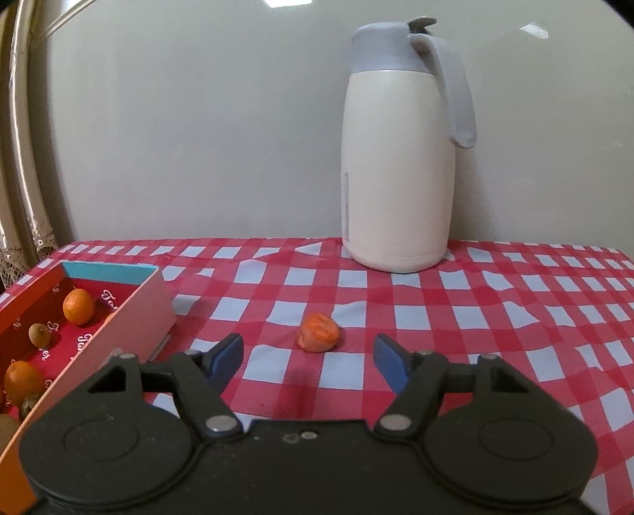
Prompt: With image x growing to the right, if the target is the small lumpy orange-red fruit located at (317, 333) and the gripper is at the small orange fruit located at (78, 306), is the error (target x minus gripper x) negative or positive?
Response: positive

Prompt: If the two objects switched spots, which would shift left in the camera's view, the small orange fruit located at (78, 306) or the grey lid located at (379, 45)?
Response: the grey lid

